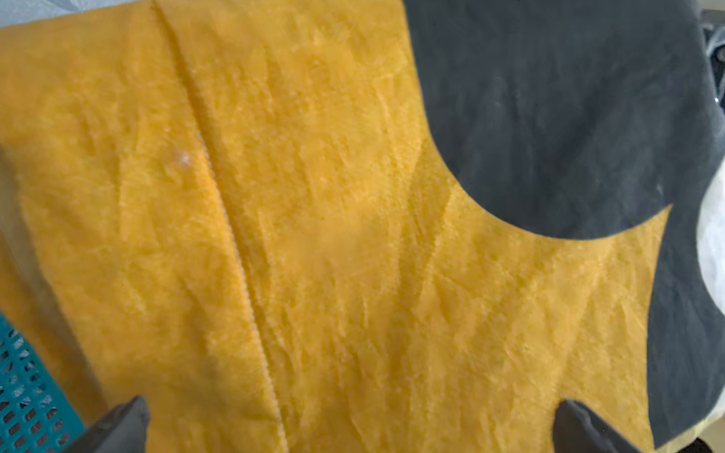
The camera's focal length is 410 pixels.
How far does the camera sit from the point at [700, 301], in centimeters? Roughly 18.1 cm.
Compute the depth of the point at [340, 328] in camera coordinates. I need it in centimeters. It's about 13.7 cm away.
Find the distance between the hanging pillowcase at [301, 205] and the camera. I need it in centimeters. Roughly 12.7 cm from the viewpoint.
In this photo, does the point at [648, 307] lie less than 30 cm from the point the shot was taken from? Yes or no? yes
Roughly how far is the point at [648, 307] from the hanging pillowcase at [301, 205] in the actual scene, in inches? Looks like 5.7 in.
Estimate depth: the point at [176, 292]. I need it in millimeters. Depth: 113 mm.
